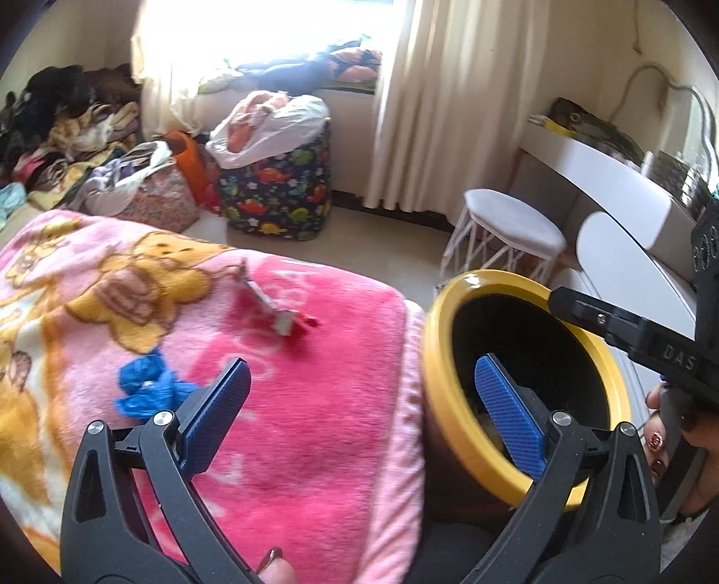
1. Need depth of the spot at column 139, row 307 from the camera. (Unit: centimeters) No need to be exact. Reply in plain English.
Roughly 21cm.
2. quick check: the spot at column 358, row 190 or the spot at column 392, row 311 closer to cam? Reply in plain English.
Should be the spot at column 392, row 311.
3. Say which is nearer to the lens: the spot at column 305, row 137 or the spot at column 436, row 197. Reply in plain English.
The spot at column 305, row 137, by the look of it.
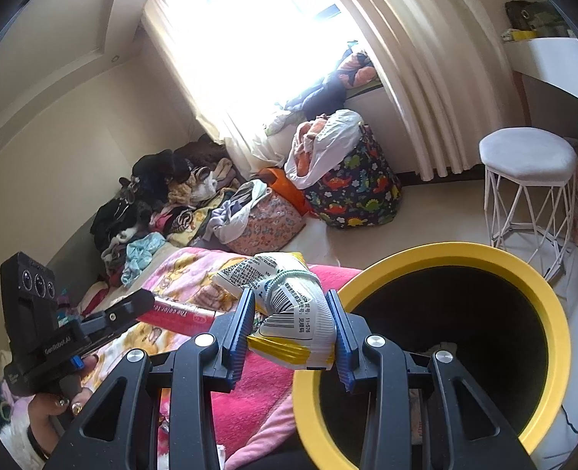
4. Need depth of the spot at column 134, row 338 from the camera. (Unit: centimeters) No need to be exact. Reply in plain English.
Roughly 52cm.
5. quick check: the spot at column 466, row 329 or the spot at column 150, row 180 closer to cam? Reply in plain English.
Should be the spot at column 466, row 329.
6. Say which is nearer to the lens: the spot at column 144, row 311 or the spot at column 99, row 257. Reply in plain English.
The spot at column 144, row 311, by the look of it.
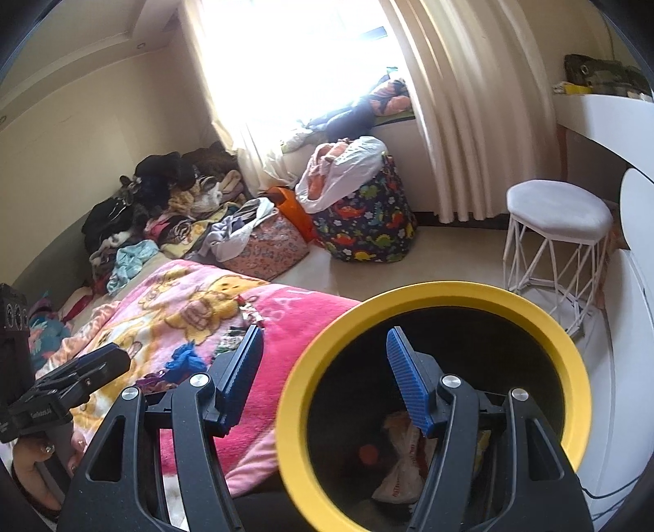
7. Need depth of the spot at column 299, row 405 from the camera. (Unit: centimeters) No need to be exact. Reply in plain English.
Roughly 19cm.
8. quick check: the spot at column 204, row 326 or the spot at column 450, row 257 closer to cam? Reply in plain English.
Should be the spot at column 204, row 326.
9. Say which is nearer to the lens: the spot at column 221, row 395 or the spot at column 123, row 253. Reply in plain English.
The spot at column 221, row 395, by the look of it.
